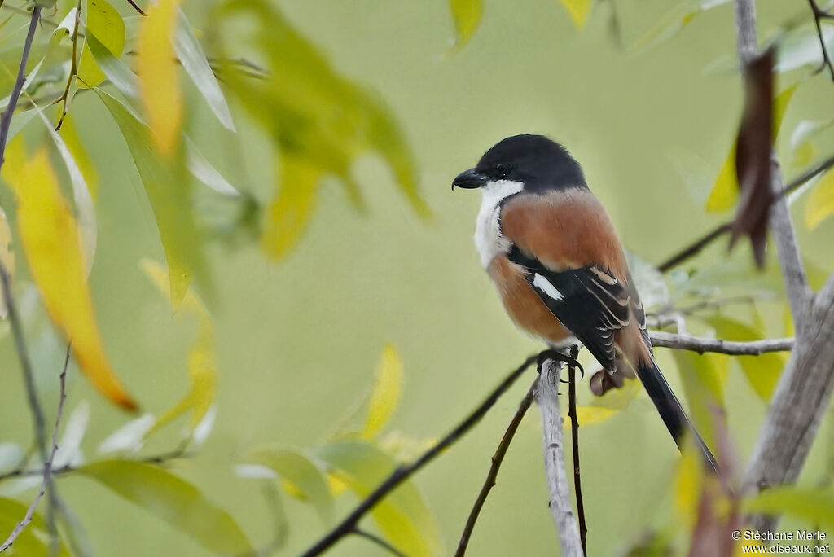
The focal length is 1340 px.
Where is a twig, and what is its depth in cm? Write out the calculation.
Location: (719, 344)
Edges: (649, 336), (792, 348)
Span in the image = √((792 − 649)² + (348 − 336)²) = 144 px
Real span ≈ 7.7 cm
Depth = focal length × real span / span in the image = 1340 × 7.7 / 144 = 71.7 cm
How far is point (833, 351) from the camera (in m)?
0.626
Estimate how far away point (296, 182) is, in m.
0.513
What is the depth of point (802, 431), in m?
0.598
